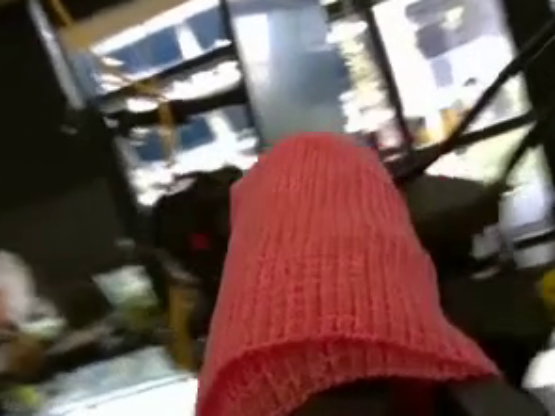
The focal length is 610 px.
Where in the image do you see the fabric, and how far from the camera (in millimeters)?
[332, 298], 94 millimeters

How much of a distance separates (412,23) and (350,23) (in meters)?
0.334

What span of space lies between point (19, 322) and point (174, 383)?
4.119 feet

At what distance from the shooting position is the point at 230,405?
91mm

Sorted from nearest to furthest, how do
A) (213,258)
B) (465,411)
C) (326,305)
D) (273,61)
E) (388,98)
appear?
(465,411) < (326,305) < (213,258) < (273,61) < (388,98)

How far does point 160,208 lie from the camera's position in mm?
553

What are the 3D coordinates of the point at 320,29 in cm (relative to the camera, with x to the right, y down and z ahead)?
(9.7, -38.1, 134.6)

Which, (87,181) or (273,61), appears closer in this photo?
(273,61)

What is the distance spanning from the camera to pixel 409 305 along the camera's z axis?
0.094 metres

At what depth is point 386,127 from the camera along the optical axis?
3326 millimetres

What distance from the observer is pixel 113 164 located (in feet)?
3.766

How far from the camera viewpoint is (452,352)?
0.088 m

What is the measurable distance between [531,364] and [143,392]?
146.75 inches

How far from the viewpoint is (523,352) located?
0.244 metres

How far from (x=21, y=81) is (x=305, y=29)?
105.34 inches

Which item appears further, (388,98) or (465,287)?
(388,98)

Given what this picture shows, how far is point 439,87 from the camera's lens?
3.310 metres

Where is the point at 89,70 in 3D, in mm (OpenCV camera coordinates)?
(-998, -728, 3464)
